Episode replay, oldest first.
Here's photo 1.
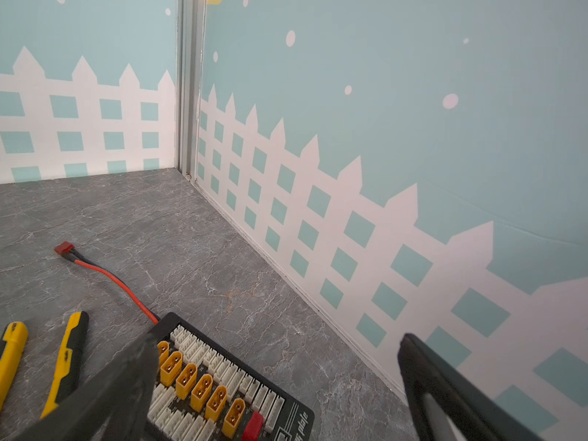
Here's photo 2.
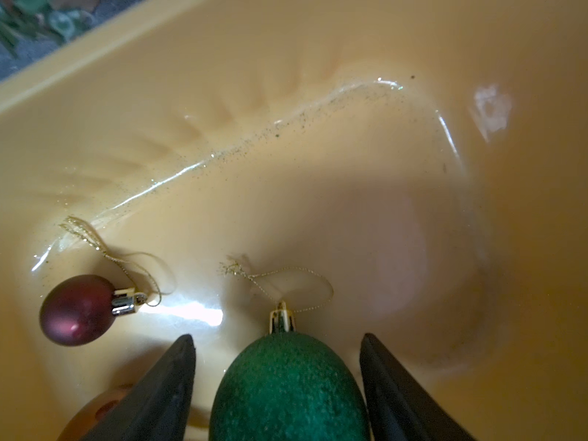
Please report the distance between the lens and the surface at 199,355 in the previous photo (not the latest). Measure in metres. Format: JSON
{"answer_m": 0.197}
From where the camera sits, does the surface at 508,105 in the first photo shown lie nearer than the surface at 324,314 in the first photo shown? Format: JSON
{"answer": true}
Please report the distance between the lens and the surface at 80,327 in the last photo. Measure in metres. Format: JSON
{"answer_m": 0.103}
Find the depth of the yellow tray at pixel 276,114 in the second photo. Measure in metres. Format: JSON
{"answer_m": 0.108}
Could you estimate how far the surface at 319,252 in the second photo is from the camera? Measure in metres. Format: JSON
{"answer_m": 0.119}
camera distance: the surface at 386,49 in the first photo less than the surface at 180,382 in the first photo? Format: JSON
{"answer": false}
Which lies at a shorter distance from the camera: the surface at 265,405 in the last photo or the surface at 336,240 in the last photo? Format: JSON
{"answer": "surface at 265,405 in the last photo"}
